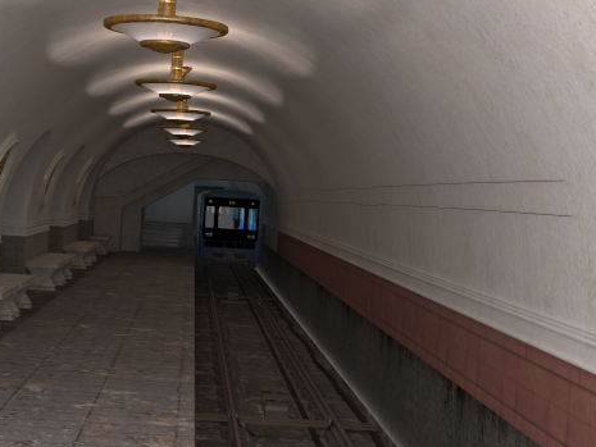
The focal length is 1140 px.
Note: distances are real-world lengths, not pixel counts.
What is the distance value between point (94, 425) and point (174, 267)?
65.8ft

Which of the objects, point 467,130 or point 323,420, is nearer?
point 467,130

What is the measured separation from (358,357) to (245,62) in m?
4.91

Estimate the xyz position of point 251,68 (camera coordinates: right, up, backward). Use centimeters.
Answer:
(-68, 230, -1680)

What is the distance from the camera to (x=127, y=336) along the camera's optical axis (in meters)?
14.9

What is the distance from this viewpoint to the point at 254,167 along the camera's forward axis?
109 ft

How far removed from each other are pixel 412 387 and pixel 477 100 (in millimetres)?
5580

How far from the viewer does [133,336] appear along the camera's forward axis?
49.1 ft

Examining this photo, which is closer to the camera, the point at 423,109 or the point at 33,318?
the point at 423,109

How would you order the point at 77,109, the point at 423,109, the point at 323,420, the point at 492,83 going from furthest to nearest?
the point at 77,109, the point at 323,420, the point at 423,109, the point at 492,83

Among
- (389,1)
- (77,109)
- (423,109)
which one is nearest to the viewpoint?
(389,1)

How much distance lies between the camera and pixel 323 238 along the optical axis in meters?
22.2

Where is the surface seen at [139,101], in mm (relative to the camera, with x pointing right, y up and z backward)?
(-3357, 2577, -23815)

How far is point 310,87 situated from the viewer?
597 inches

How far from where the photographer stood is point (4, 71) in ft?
40.8

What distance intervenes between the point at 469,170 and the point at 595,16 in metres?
4.12

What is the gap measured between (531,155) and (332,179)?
11.4 metres

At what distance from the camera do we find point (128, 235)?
3532cm

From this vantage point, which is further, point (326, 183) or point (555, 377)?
point (326, 183)

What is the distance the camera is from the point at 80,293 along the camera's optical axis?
66.5ft

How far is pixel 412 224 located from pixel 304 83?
3.06 meters

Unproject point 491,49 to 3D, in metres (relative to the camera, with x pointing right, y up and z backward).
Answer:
(1.27, 1.15, -7.65)

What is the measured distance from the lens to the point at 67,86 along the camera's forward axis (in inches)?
649
